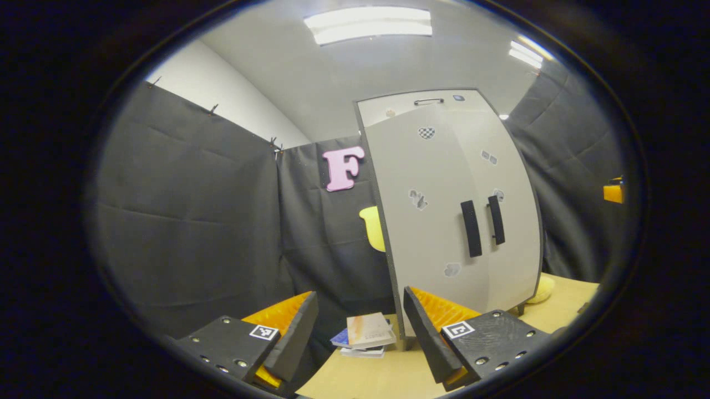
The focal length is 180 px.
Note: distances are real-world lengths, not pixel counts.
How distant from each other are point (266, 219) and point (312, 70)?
194.3 cm

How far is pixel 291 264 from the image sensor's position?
1.02m

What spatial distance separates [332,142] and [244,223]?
942 mm

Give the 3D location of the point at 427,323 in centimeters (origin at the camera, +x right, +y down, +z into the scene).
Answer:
(4.0, 7.7, 7.0)

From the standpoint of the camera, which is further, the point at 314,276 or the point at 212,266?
the point at 314,276

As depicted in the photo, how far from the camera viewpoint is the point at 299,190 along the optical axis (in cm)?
119.2

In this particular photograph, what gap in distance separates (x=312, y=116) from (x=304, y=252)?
246.2cm

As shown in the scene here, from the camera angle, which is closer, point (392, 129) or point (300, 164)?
point (392, 129)

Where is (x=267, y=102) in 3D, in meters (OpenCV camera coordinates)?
(-1.127, -1.440, 1.708)

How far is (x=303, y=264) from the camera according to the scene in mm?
1025

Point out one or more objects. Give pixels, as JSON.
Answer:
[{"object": "desk", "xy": [377, 376]}]

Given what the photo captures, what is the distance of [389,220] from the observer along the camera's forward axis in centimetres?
45.1

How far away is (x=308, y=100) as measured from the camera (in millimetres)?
2085

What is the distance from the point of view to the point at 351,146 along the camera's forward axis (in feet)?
4.29

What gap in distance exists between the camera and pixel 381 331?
57.6 cm

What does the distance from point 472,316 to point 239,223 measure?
1002 millimetres

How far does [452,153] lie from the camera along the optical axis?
0.41 m

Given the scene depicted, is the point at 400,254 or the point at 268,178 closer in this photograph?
the point at 400,254
